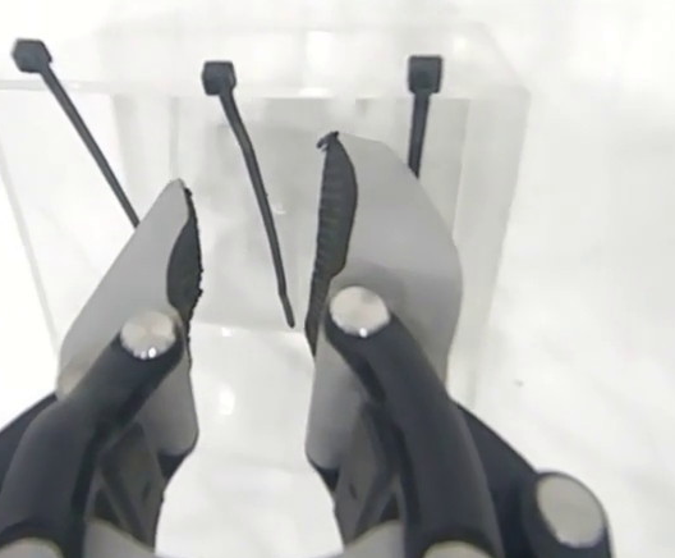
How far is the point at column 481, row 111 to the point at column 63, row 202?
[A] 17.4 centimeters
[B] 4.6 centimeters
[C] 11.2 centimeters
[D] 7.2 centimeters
[C]
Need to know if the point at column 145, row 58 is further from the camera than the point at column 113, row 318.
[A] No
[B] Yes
[B]
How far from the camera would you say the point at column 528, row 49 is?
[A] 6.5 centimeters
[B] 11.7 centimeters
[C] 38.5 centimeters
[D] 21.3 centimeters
[B]
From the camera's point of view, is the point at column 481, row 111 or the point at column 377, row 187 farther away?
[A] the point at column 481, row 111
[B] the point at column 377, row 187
[A]
